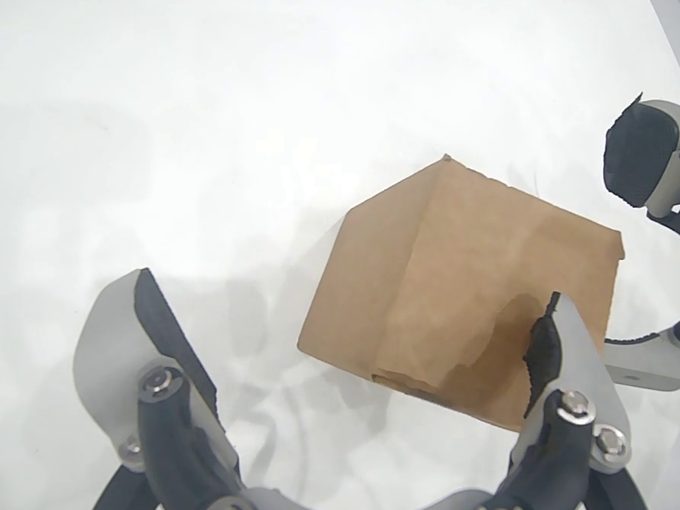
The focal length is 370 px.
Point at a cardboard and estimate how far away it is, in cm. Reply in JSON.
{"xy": [439, 275], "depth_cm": 11.3}
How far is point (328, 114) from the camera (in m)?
0.198
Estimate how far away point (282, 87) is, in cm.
18.8
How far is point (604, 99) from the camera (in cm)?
33.0
